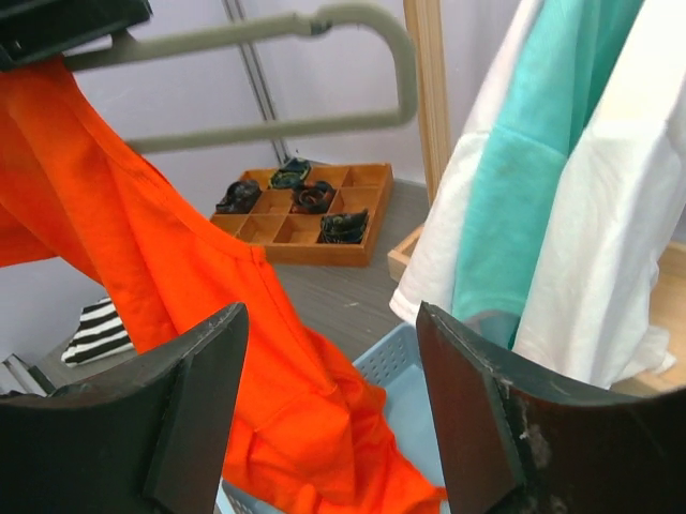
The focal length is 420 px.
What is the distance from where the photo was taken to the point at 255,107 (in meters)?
1.011

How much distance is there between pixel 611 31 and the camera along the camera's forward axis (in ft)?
0.724

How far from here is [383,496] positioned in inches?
16.44

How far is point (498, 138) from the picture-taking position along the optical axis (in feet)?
0.765

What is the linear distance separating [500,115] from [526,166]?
3.2cm

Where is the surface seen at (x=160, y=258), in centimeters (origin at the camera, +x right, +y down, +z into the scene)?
(-13.3, -0.3, 31.6)

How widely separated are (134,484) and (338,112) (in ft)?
3.016

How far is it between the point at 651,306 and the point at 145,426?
659 millimetres

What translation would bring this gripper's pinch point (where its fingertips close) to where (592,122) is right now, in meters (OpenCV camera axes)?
(0.120, -0.082, 0.043)

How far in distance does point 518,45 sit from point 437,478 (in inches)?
16.81

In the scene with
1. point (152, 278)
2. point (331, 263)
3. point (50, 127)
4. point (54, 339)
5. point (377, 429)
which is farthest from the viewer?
point (54, 339)

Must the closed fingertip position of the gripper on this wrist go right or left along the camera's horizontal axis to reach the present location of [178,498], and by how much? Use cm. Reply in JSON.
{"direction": "left", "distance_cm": 3.1}

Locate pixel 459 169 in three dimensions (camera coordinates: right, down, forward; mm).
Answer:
(75, -57, 257)

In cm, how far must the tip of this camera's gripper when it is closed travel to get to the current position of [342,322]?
50.8

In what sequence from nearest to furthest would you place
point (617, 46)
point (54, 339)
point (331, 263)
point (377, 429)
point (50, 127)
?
1. point (617, 46)
2. point (50, 127)
3. point (377, 429)
4. point (331, 263)
5. point (54, 339)

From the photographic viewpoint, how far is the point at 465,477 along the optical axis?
94 mm

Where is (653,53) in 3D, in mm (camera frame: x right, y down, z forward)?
(132, -87, 174)

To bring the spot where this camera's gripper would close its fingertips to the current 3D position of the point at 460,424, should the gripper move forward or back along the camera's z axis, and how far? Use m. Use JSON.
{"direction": "back", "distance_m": 0.051}

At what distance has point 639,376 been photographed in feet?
1.469

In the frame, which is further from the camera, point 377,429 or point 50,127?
point 377,429

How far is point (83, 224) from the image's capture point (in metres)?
0.295

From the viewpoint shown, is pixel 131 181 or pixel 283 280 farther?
pixel 283 280

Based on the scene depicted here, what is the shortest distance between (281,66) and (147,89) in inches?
11.36

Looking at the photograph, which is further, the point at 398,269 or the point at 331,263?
the point at 331,263

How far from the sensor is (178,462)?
86 millimetres

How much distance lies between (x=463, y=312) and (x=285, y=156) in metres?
0.906

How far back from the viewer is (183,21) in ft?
2.687
